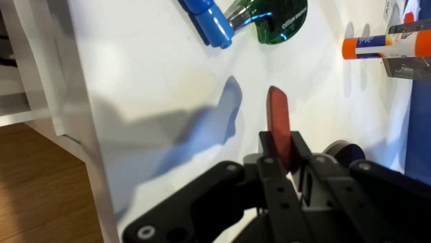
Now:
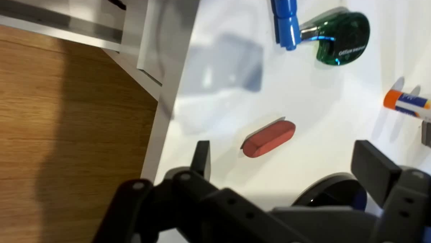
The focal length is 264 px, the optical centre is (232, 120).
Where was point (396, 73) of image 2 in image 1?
[343, 20]
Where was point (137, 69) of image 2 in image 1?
[60, 136]
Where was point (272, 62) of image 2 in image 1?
[212, 70]
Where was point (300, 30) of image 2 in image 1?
[228, 18]
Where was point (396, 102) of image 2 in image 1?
[356, 51]
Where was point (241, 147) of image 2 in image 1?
hidden
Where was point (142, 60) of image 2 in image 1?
[58, 122]
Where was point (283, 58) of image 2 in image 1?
[222, 58]
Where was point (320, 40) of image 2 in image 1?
[255, 20]
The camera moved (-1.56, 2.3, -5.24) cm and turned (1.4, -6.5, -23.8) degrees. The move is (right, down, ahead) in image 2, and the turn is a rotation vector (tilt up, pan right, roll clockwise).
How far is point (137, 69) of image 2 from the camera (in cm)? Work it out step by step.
Match in image 1: (60, 136)
Lens distortion: small
With the camera's turn undone = (60, 136) rotated by (-1.4, 6.5, 23.8) degrees = (106, 81)
Shift in x = 106 - 137 = -31 px
Pixels from centre = 106 - 232 = -126 px
Depth = (focal length * move right - pixels from centre * move ahead) / shift = (264 * (-1.56) - (-126) * (-5.24)) / (-31) = (-411.84 - 660.24) / (-31) = -1072.08 / (-31) = 34.6 cm
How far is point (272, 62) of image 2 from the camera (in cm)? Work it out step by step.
Match in image 1: (212, 70)
Lens distortion: small
With the camera's turn undone = (212, 70) rotated by (-1.4, 6.5, 23.8) degrees = (262, 79)
Shift in y = 79 - 62 = 17 px
Pixels from centre = 79 - 120 = -41 px
Depth = (focal length * move down - pixels from centre * move ahead) / shift = (264 * 2.3 - (-41) * (-5.24)) / 17 = (607.2 - 214.84) / 17 = 392.36 / 17 = 23.1 cm
